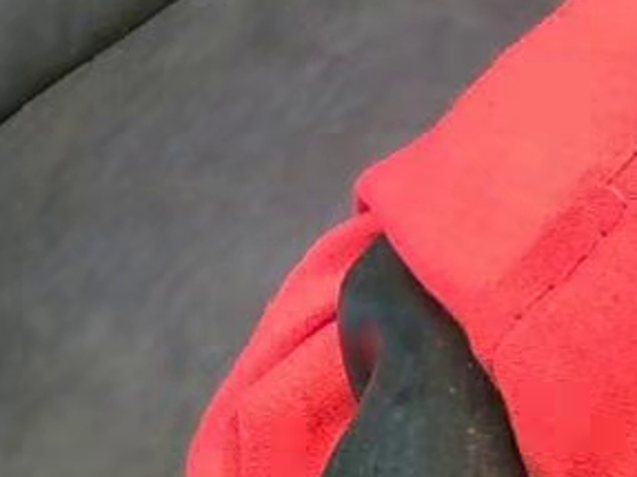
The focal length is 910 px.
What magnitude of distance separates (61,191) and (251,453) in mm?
488

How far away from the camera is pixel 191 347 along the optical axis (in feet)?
1.448

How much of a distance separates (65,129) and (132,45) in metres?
0.076

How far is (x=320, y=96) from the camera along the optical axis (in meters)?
0.501

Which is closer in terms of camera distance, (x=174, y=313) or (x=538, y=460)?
(x=538, y=460)

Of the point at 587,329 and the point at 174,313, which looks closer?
the point at 587,329

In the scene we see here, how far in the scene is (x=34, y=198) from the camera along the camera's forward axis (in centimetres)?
58.1

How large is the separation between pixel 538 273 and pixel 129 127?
53.1 centimetres

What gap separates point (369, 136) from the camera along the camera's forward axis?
464mm

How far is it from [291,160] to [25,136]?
0.240 meters

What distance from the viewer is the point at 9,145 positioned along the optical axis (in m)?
0.641

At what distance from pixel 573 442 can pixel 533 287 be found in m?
0.011

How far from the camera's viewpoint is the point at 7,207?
59.2 centimetres

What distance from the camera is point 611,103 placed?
0.215 ft

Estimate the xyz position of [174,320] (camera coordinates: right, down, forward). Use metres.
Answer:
(-0.069, 0.040, 0.456)

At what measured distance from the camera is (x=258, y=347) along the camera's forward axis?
11.6cm

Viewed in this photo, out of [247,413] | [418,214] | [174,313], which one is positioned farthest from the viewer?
[174,313]

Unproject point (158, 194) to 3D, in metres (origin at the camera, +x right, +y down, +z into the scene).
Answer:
(-0.086, -0.024, 0.516)

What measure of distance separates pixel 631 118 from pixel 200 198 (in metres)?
0.441

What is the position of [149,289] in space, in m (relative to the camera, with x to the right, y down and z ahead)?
(-0.084, 0.026, 0.476)

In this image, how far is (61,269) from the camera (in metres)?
0.521

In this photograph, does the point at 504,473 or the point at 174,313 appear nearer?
the point at 504,473

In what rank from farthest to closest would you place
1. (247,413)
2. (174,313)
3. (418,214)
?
(174,313), (247,413), (418,214)
